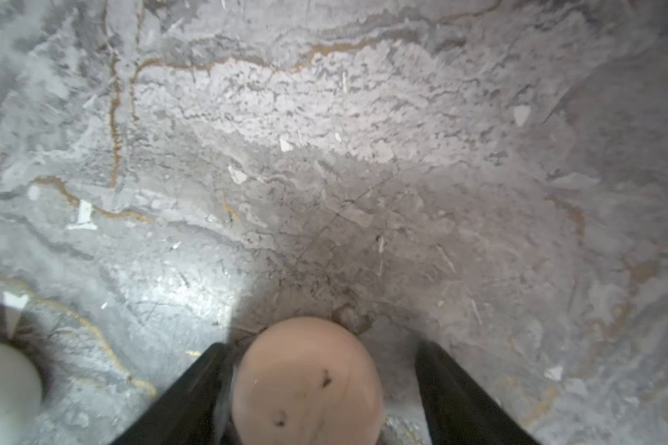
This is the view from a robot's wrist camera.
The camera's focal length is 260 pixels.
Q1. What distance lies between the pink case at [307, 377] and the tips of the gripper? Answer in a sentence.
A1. The pink case at [307, 377] is 2.2 cm away.

